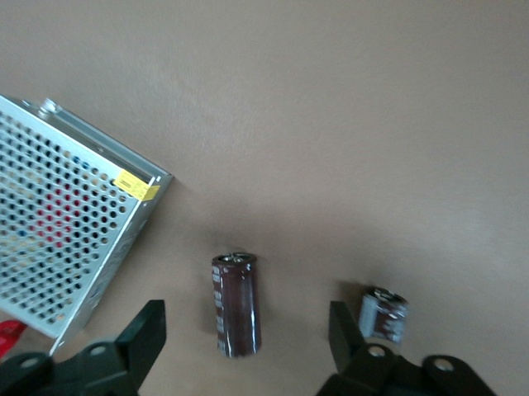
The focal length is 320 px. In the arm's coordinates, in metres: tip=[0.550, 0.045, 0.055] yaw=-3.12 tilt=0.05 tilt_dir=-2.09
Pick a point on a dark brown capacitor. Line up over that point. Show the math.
Dark brown capacitor: at (234, 271)
Spot straight below the gripper: (249, 298)
Gap right in the image ≈ -0.010 m
Gap up in the image ≈ 0.017 m
Image right, in the arm's axes = (cos(yaw), sin(yaw)) = (cos(-3.12), sin(-3.12)) = (-1.000, -0.022)
Image up, in the arm's axes = (-sin(yaw), cos(yaw)) = (0.022, -1.000)
Move = gap right × image right + gap up × image up = -0.010 × (-1.000, -0.022) + 0.017 × (0.022, -1.000) = (0.010, -0.017) m
New position = tip + move = (0.550, 0.045) + (0.010, -0.017) = (0.560, 0.028) m
Length of the move = √(0.010² + (-0.017)²) = 0.01972 m
Lined up to begin with (within 0.02 m)? 0.01972 < 0.02, so yes
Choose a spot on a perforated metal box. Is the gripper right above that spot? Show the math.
Perforated metal box: at (79, 194)
Spot straight below the gripper: (249, 298)
Gap right in the image ≈ -0.097 m
Gap up in the image ≈ 0.067 m
Image right, in the arm's axes = (cos(yaw), sin(yaw)) = (cos(-3.12), sin(-3.12)) = (-1.000, -0.022)
Image up, in the arm's axes = (-sin(yaw), cos(yaw)) = (0.022, -1.000)
Move = gap right × image right + gap up × image up = -0.097 × (-1.000, -0.022) + 0.067 × (0.022, -1.000) = (0.098, -0.065) m
New position = tip + move = (0.550, 0.045) + (0.098, -0.065) = (0.648, -0.020) m
Length of the move = √(0.098² + (-0.065)²) = 0.118 m
Lined up (within 0.02 m)? 0.118 ≥ 0.02, so no
